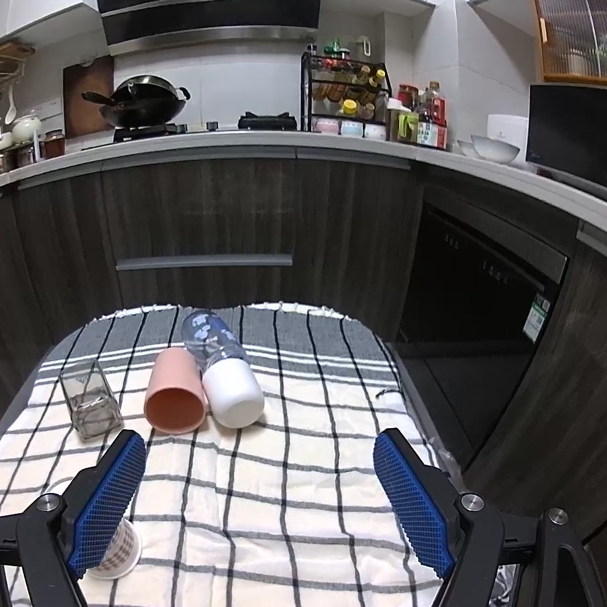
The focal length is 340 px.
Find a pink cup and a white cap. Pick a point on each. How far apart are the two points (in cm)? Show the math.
Pink cup: at (176, 402), depth ~ 41.0 cm
White cap: at (234, 392), depth ~ 38.1 cm
Gap across the image ~ 7.7 cm
Depth gap = 41.0 - 38.1 = 2.9 cm
Distance = sqrt(gap across the image**2 + depth gap**2) = sqrt(7.7**2 + 2.9**2) = 8.2 cm
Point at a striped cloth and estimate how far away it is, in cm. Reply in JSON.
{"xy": [276, 563], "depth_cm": 26.3}
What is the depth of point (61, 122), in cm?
114.7
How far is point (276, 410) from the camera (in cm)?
43.5
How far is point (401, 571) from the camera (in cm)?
24.3
